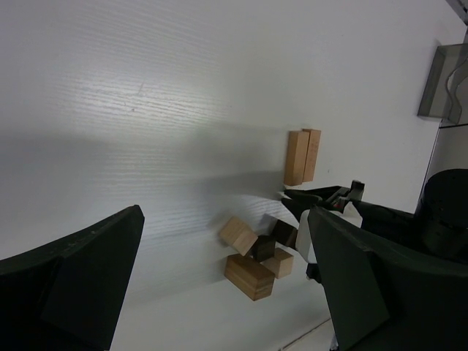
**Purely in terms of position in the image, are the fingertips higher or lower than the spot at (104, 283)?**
higher

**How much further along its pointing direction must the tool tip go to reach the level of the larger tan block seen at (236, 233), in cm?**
8.4 cm

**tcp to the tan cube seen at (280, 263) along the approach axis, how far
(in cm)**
8.1 cm

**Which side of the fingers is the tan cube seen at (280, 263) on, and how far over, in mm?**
right: 68 mm

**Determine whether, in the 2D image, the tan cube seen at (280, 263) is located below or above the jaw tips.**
below

